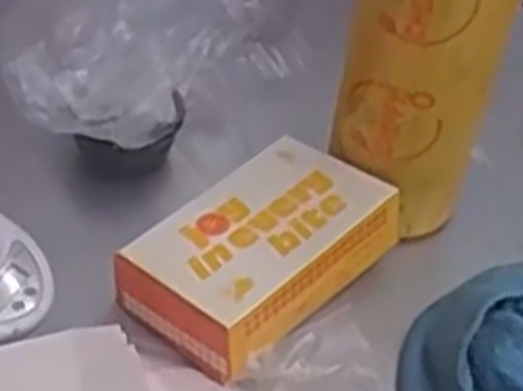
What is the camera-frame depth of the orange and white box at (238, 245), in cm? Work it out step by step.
Opposite edges: (156, 334), (354, 166)
Physical size across the view ≈ 18.6 cm
Size in the image = √((354 − 156)² + (334 − 166)²) = 260 px
Focal length ≈ 1100 px
Depth = focal length × physical size ÷ size in the image = 1100 × 18.6 ÷ 260 = 78.7 cm
